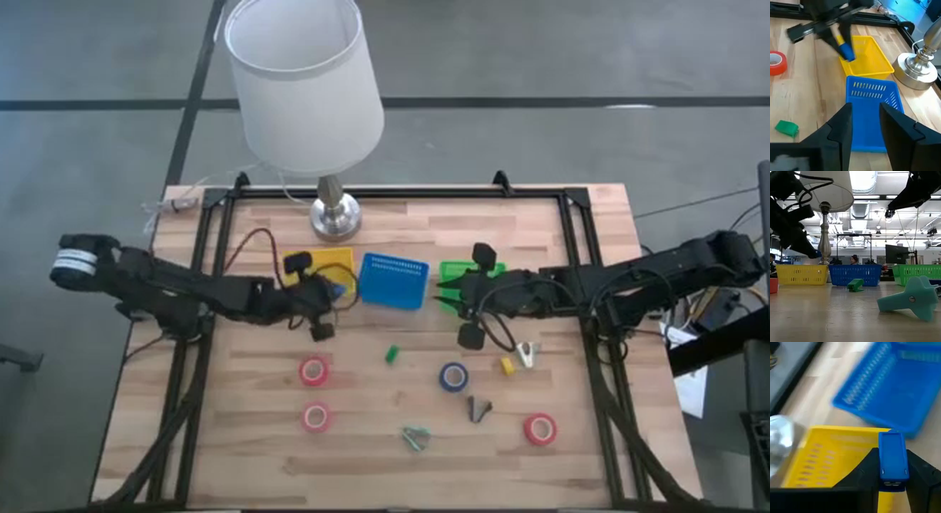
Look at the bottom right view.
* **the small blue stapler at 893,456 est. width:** 16 mm
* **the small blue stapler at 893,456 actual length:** 37 mm
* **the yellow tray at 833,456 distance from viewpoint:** 205 mm
